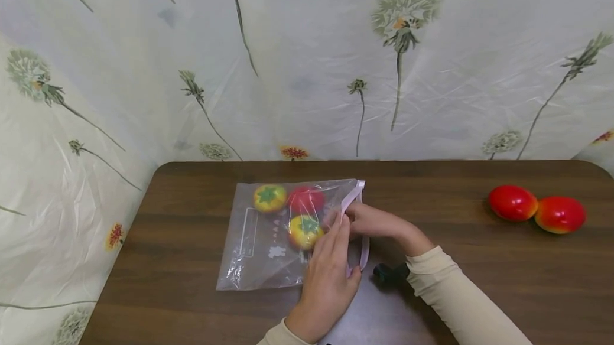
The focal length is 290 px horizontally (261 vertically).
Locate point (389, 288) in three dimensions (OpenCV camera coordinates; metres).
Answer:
(0.139, 0.222, 0.527)

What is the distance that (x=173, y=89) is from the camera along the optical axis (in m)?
0.515

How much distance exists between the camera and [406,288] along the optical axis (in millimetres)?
524

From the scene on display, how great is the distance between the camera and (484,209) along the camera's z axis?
0.623m

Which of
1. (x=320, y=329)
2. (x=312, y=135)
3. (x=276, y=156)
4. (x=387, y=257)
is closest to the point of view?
(x=320, y=329)

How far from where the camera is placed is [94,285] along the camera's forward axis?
50.7 centimetres

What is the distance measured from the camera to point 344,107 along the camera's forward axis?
1.868 feet

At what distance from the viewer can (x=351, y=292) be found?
43.7 cm

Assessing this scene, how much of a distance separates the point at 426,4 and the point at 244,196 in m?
0.468

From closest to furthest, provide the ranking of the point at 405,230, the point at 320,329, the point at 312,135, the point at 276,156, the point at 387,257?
1. the point at 320,329
2. the point at 405,230
3. the point at 387,257
4. the point at 312,135
5. the point at 276,156

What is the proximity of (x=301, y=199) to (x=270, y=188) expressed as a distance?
77 millimetres

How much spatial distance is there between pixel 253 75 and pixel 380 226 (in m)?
0.354

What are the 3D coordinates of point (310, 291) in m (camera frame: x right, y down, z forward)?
(0.004, 0.189, 0.421)

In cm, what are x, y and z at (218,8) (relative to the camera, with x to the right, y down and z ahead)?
(-12.6, -26.2, 40.9)

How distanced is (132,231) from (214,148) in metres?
0.278

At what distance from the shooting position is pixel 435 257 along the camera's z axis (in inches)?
17.32

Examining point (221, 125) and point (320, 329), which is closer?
point (320, 329)

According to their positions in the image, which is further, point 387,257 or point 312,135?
point 312,135

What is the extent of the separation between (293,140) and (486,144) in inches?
15.65

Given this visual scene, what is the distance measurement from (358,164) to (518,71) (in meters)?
0.345

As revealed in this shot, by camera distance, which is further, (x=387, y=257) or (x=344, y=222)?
(x=387, y=257)

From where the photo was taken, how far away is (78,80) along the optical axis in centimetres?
46.3

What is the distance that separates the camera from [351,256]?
21.66 inches
